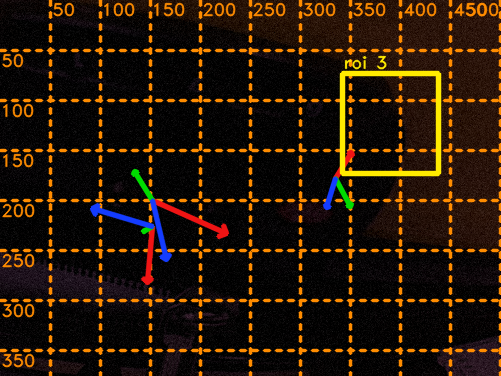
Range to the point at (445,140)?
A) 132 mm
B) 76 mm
B

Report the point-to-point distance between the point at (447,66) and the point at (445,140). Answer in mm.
17 mm

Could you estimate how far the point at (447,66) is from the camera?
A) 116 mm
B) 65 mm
B

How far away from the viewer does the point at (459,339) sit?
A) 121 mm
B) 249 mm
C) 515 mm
A

